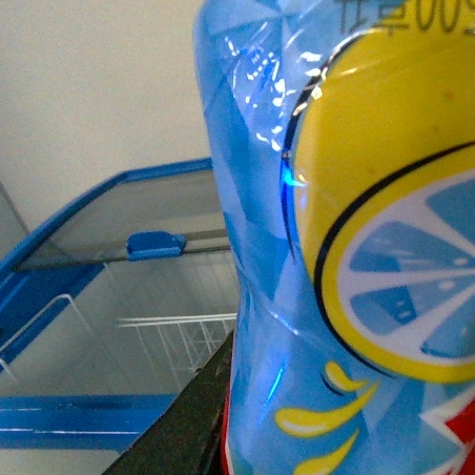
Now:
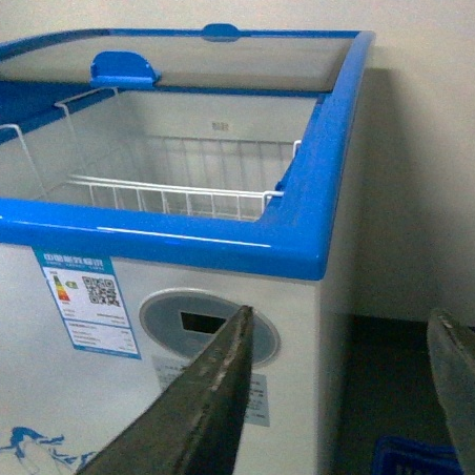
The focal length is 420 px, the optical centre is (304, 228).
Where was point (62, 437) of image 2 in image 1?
out of view
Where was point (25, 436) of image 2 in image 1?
out of view
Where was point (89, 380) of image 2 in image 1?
out of view
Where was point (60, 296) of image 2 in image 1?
out of view
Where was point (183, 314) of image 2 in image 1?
out of view
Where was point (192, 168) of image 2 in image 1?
[220, 278]
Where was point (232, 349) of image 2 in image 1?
on the gripper
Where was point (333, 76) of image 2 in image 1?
hidden
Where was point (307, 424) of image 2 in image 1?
out of view
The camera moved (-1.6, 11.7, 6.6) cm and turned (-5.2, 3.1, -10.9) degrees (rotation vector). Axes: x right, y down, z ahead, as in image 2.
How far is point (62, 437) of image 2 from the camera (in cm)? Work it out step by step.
Match in image 1: out of view, so can't triangulate
Depth ≈ 46.9 cm
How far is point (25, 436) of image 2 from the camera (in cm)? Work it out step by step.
Match in image 1: out of view, so can't triangulate
Depth ≈ 48.6 cm
